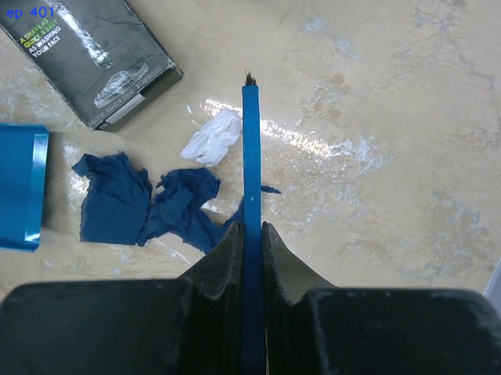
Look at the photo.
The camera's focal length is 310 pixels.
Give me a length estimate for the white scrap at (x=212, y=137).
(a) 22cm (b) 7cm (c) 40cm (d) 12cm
b
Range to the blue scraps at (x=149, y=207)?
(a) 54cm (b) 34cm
b
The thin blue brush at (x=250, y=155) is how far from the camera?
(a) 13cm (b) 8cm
a
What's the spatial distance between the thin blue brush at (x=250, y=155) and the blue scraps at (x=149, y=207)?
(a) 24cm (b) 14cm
a
